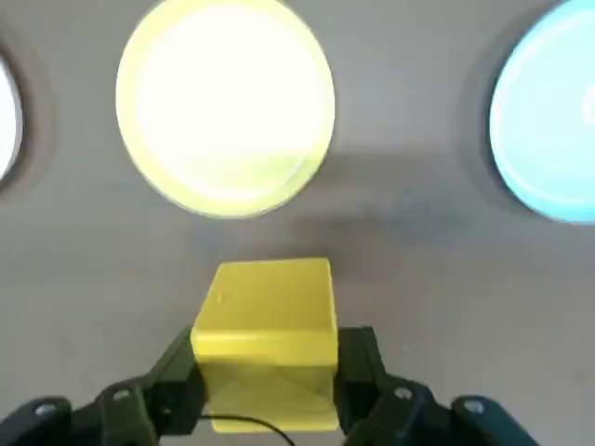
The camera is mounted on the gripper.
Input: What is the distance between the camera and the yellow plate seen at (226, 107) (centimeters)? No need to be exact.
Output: 31 cm
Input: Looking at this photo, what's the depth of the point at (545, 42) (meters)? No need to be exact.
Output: 0.29 m
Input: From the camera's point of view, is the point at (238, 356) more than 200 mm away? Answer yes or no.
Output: no
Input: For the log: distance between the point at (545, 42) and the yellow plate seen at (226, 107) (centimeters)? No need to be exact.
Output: 27 cm
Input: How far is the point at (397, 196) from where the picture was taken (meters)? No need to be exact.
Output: 0.33 m
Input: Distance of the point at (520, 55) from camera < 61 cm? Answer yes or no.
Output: yes
